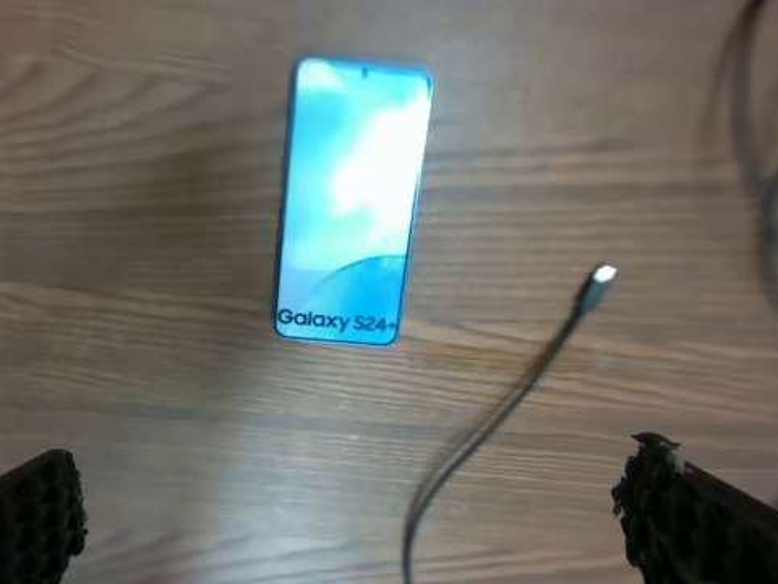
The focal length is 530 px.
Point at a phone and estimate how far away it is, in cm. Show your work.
Position in the image: (359, 104)
Edge pixels: (336, 341), (364, 62)
Size in the image = sqrt((364 - 336)^2 + (341 - 62)^2) = 280 px
True size ≈ 15.7 cm
Distance = focal length * true size / size in the image = 530 * 15.7 / 280 = 29.7 cm
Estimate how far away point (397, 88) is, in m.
0.285
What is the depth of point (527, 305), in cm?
32.8
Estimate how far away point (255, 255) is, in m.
0.309
